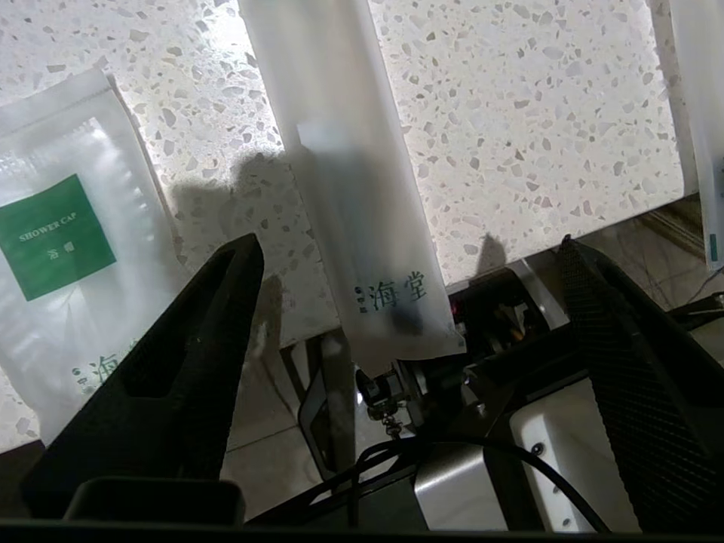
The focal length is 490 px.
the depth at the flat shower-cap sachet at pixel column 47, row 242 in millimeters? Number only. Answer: 144
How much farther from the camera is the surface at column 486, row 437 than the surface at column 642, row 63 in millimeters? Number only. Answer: 160
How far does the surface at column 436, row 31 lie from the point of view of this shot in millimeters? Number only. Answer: 164
